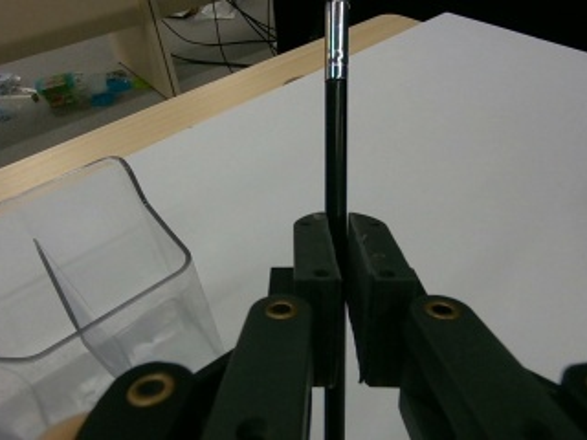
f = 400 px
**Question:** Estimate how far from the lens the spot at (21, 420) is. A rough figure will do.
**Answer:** about 13 centimetres

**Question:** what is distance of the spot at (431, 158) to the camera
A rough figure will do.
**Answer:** about 32 centimetres

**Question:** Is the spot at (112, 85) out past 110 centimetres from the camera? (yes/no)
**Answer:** yes

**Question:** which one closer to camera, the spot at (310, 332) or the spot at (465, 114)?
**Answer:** the spot at (310, 332)

